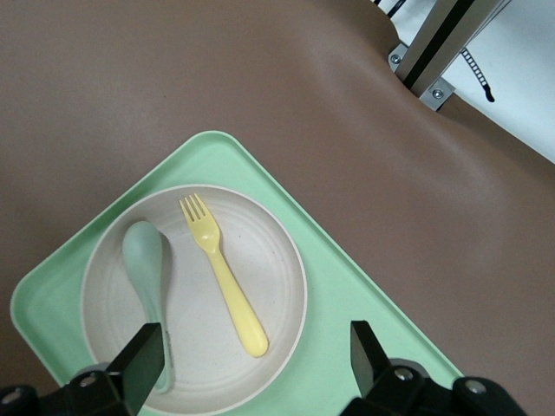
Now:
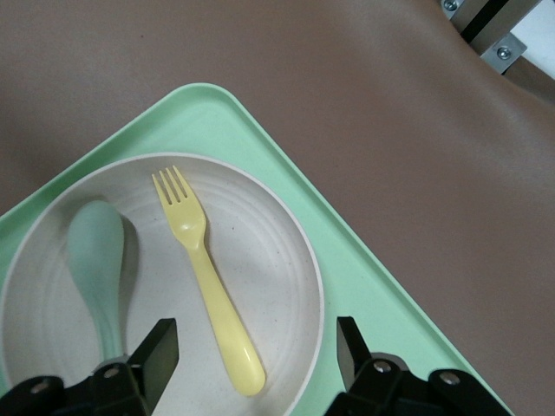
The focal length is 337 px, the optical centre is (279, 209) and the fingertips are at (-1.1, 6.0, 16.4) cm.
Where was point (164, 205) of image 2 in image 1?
[188, 222]
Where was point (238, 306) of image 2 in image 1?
[246, 293]
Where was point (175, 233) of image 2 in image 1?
[198, 242]
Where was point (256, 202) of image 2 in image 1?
[255, 216]
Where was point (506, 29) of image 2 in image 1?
[438, 75]
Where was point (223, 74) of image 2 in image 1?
[225, 121]
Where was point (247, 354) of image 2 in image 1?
[254, 327]
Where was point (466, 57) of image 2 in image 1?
[408, 99]
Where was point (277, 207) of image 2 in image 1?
[270, 219]
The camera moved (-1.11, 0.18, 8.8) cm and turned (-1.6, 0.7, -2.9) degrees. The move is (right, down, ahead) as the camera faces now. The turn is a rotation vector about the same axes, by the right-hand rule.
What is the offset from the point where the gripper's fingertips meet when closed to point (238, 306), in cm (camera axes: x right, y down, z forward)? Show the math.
In image 1: (246, 293)
Lens distortion: small
With the camera's turn undone = (246, 293) rotated by (1.6, -0.7, 2.9) degrees = (238, 281)
Disparity in y = 281 - 306 = -25 px
Pixels from centre = 281 - 209 = 72 px
Depth = (focal length * move down - pixels from centre * move ahead) / disparity = (337 * 0.18 - 72 * 8.8) / (-25) = (60.66 - 633.6) / (-25) = -572.94 / (-25) = 22.9 cm
Right of the camera = (x - centre x) * depth / focal length = (238 - 279) * 22.9 / 337 = -2.8 cm
Down from the camera = (y - centre y) * depth / focal length = (306 - 209) * 22.9 / 337 = 6.6 cm
From the fingertips = (right, down, depth) - fingertips = (-2.8, 6.6, 22.9) - (-1.1, 6.0, 16.4) = (-1.7, 0.6, 6.5) cm
Would closing now pinch that exact spot? no
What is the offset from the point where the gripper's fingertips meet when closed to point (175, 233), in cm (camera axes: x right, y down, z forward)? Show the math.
In image 1: (198, 242)
Lens distortion: small
With the camera's turn undone = (198, 242) rotated by (1.6, -0.7, 2.9) degrees = (192, 228)
Disparity in x = 192 - 175 = 17 px
Pixels from centre = 192 - 279 = -87 px
Depth = (focal length * move right - pixels from centre * move ahead) / disparity = (337 * (-1.11) - (-87) * 8.8) / 17 = (-374.07 - (-765.6)) / 17 = 391.53 / 17 = 23.0 cm
Right of the camera = (x - centre x) * depth / focal length = (175 - 279) * 23.0 / 337 = -7.1 cm
Down from the camera = (y - centre y) * depth / focal length = (233 - 209) * 23.0 / 337 = 1.6 cm
From the fingertips = (right, down, depth) - fingertips = (-7.1, 1.6, 23.0) - (-1.1, 6.0, 16.4) = (-6.0, -4.4, 6.6) cm
Would closing now pinch that exact spot? no
